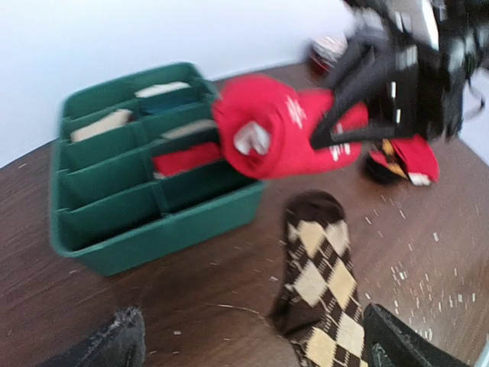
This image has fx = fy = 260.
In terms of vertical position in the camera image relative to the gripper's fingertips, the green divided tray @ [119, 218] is further up.
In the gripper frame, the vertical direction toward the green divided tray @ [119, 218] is down.
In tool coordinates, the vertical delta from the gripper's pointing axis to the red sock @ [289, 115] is 2.7 inches up.
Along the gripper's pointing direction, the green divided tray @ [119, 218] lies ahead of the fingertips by 6.7 inches.
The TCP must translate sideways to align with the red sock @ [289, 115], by 0.7 inches to the right.
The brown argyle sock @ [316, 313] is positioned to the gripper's right.
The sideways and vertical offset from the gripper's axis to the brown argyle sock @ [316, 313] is 2.6 inches to the right and 5.1 inches down.
